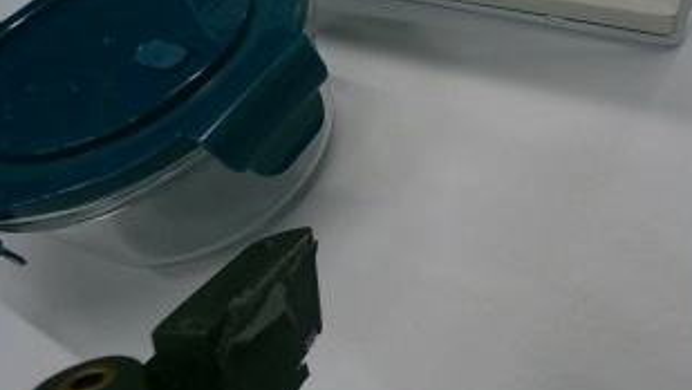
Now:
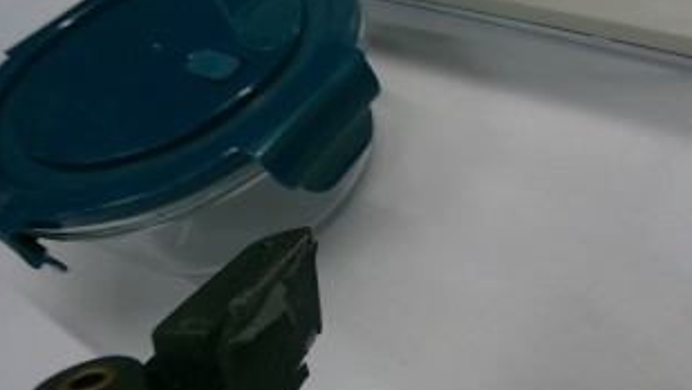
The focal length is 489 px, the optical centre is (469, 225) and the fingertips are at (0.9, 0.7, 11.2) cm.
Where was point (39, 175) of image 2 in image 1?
out of view
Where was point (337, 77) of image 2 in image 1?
[280, 61]
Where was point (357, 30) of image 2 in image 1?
[303, 15]
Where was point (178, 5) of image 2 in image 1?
out of view
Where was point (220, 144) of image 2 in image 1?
[168, 130]
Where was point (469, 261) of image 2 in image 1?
[429, 241]
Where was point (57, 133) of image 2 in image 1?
[3, 125]
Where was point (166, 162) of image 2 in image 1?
[115, 150]
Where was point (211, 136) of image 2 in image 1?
[160, 123]
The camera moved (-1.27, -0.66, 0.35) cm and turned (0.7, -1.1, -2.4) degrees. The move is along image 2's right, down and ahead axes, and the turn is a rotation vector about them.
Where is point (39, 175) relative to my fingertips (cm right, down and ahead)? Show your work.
Match in image 1: out of view, so can't triangulate
Estimated depth ≈ 15.0 cm
Right of the camera ≈ -13.4 cm
Down from the camera ≈ -1.5 cm
Offset = (right, down, depth) - fingertips = (-13.4, -1.5, 15.0) - (0.9, 0.7, 11.2) = (-14.3, -2.2, 3.8) cm
If I closed now, would that point be between the fingertips? no
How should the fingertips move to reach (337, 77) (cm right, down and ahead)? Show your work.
Match in image 1: (280, 61)
Lens distortion: small
Without the rotation = (280, 61) rotated by (-0.7, 1.1, 2.4) degrees = (298, 61)
Parallax in x = 298 - 337 = -39 px
Pixels from centre = 298 - 469 = -171 px
Depth = (focal length * move right - pixels from centre * move ahead) / parallax = (489 * (-1.27) - (-171) * 0.35) / (-39) = (-621.03 - (-59.85)) / (-39) = -561.18 / (-39) = 14.4 cm
Right of the camera = (x - centre x) * depth / focal length = (337 - 469) * 14.4 / 489 = -3.9 cm
Down from the camera = (y - centre y) * depth / focal length = (77 - 225) * 14.4 / 489 = -4.4 cm
Offset = (right, down, depth) - fingertips = (-3.9, -4.4, 14.4) - (0.9, 0.7, 11.2) = (-4.8, -5.1, 3.2) cm
If I closed now, would that point be between the fingertips? no
